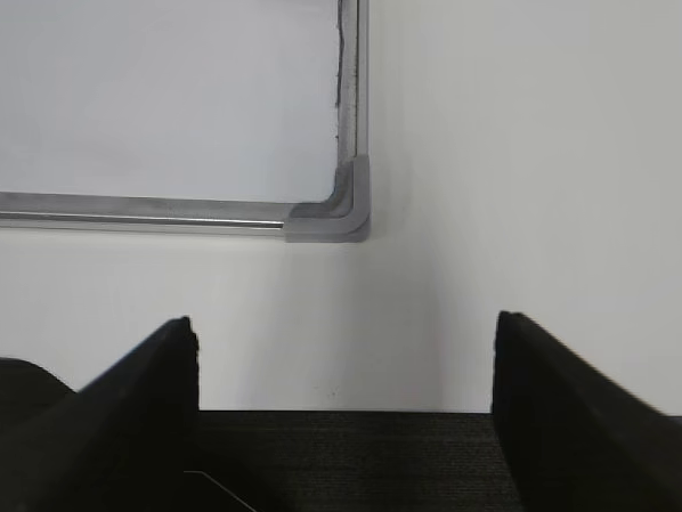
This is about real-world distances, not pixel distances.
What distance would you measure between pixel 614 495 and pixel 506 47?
0.33 metres

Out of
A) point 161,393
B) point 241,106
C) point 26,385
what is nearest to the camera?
point 161,393

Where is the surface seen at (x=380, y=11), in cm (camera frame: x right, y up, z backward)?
(2.5, 15.6, -35.3)

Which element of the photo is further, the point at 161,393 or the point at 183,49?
the point at 183,49

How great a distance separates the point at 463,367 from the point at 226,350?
12.3 cm

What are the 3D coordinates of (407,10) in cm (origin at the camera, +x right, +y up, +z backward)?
(4.3, 15.7, -35.4)

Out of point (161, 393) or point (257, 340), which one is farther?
point (257, 340)

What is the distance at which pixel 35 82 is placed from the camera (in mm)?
326

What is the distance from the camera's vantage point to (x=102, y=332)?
0.961ft

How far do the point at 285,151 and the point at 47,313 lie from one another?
0.495ft

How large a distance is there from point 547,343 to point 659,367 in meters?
0.24

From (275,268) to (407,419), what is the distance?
0.11 meters

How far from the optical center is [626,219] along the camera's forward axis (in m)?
0.32

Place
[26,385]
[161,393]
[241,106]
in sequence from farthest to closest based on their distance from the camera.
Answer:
1. [241,106]
2. [26,385]
3. [161,393]

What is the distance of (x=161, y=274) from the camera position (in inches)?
11.89

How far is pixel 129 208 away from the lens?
303mm

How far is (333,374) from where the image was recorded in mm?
291

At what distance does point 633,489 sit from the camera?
0.07 metres

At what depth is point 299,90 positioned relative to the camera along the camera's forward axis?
327 millimetres

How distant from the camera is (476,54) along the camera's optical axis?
34.7 cm

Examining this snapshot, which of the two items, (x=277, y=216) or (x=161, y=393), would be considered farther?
(x=277, y=216)

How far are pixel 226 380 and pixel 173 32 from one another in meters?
0.21

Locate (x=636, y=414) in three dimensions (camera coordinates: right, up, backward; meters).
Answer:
(0.042, -0.023, -0.081)
